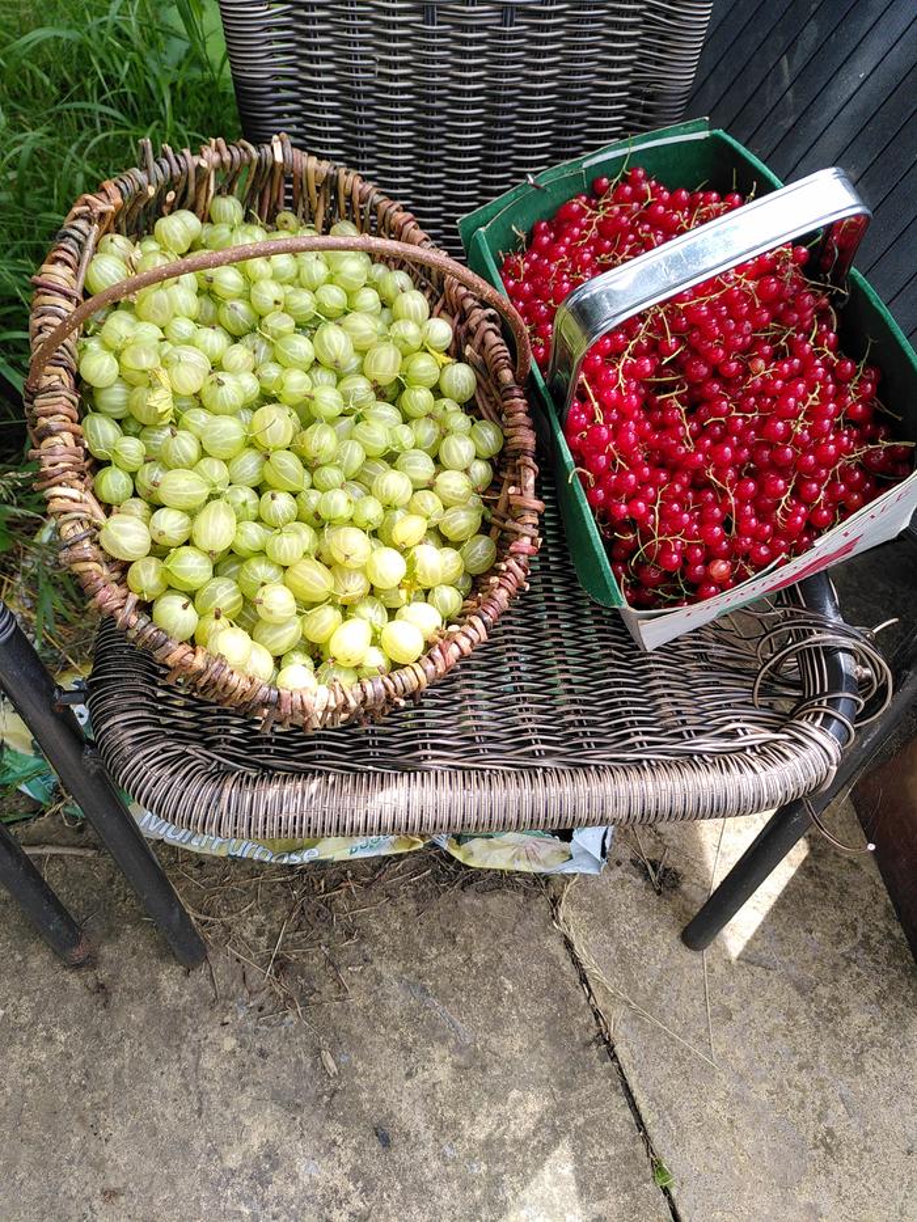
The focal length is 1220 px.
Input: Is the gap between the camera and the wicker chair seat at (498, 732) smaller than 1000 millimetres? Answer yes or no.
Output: yes
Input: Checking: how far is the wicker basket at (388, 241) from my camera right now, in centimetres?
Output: 62.6 centimetres or so.
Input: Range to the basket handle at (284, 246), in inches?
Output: It's 23.6 inches away.
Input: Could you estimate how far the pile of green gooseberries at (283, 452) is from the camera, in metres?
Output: Its depth is about 0.675 metres.
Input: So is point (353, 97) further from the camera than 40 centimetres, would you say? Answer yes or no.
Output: yes
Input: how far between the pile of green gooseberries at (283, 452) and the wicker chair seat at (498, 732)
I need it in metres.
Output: Roughly 0.200 metres in a straight line.
